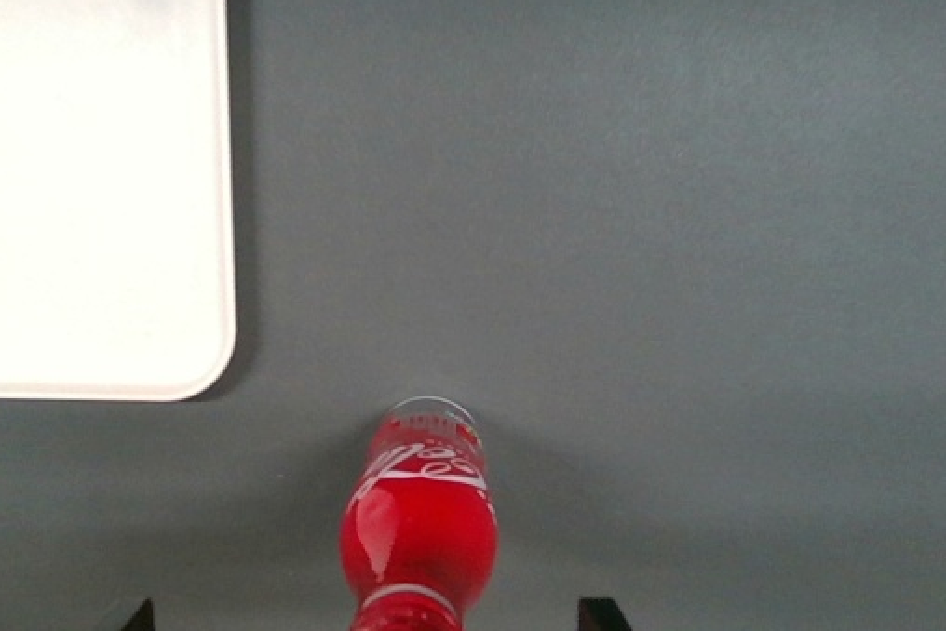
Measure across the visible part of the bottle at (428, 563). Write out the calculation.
Actual span ≈ 4.5 cm
Edges: (343, 563), (492, 563)
Span in the image = 492 − 343 = 149 px
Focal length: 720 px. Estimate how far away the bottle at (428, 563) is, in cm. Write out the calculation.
Depth = focal length × actual span / span in the image = 720 × 4.5 / 149 = 21.7 cm
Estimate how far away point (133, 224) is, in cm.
32.7
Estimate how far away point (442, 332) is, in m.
0.331
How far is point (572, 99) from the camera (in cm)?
31.3
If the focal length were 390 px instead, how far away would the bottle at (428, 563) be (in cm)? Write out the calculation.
Depth = focal length × actual span / span in the image = 390 × 4.5 / 149 = 11.8 cm
